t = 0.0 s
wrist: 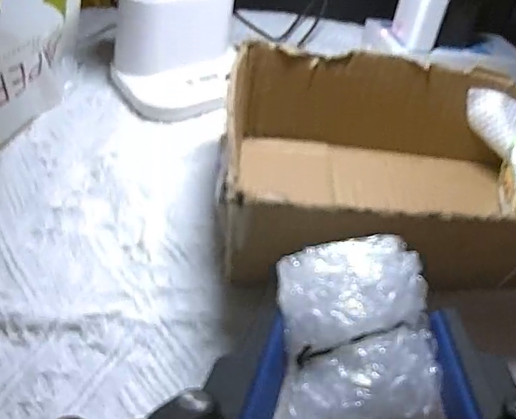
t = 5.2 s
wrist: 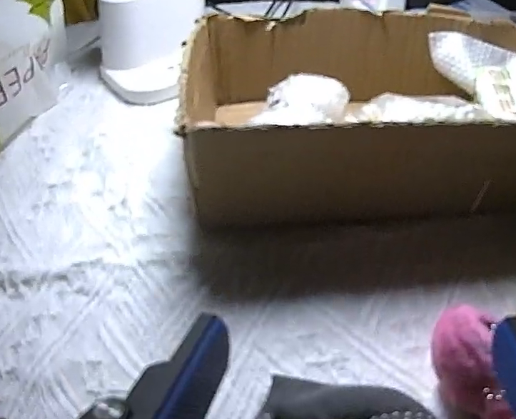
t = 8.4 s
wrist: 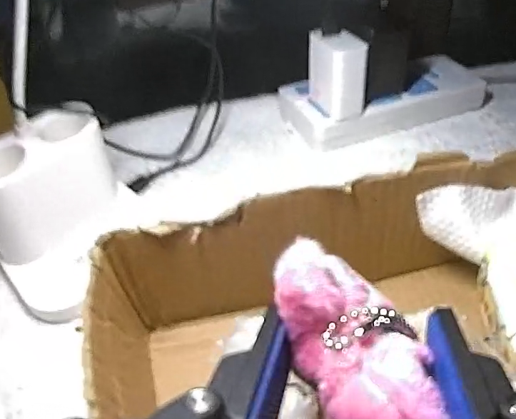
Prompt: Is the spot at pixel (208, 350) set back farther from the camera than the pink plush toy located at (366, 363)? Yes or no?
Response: yes

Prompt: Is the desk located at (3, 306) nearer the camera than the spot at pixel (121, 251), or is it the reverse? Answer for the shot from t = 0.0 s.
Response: the desk located at (3, 306)

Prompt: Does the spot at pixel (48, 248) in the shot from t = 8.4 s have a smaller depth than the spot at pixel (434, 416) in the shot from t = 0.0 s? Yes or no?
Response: no

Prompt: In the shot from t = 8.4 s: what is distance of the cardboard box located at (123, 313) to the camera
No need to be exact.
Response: 185 mm

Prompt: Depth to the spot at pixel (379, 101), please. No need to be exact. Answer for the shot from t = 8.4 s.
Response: 335 mm

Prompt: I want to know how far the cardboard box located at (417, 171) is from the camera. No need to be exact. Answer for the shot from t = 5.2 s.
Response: 189 mm

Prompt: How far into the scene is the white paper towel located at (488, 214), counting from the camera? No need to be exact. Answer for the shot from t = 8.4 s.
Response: 204 mm

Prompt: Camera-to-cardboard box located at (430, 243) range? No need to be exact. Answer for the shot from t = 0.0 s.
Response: 170 mm

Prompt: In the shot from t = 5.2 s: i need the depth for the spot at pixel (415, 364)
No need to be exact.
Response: 162 mm

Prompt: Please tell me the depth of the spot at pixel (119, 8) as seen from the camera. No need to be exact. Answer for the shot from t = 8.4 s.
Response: 318 mm

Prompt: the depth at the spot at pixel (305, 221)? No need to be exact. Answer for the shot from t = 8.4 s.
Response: 200 mm

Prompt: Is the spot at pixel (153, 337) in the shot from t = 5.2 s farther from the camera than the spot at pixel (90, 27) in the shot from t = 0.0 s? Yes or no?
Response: no

